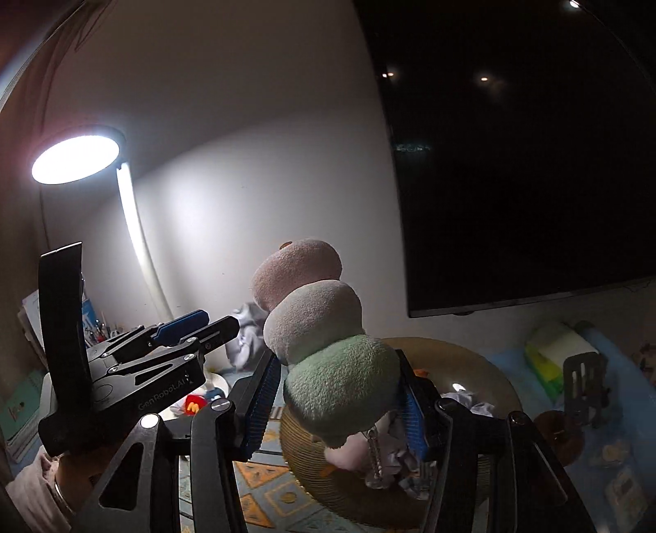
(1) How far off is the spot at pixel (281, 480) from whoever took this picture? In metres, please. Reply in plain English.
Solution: From where the picture was taken, the spot at pixel (281, 480) is about 0.238 meters away.
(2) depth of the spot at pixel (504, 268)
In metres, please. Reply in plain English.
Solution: From the viewpoint of this photo, the spot at pixel (504, 268) is 0.213 meters away.
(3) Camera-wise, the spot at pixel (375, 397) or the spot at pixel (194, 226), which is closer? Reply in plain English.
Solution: In the comparison between the spot at pixel (375, 397) and the spot at pixel (194, 226), the closer to the camera is the spot at pixel (375, 397).
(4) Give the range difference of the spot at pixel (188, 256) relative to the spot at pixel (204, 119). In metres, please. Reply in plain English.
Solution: Taking the spot at pixel (204, 119) as the reference, the spot at pixel (188, 256) is farther away by 0.091 meters.
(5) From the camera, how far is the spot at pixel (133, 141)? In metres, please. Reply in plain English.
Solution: The spot at pixel (133, 141) is at a depth of 0.303 meters.
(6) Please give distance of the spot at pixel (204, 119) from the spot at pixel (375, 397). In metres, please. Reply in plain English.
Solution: The distance from the spot at pixel (204, 119) to the spot at pixel (375, 397) is 0.413 meters.
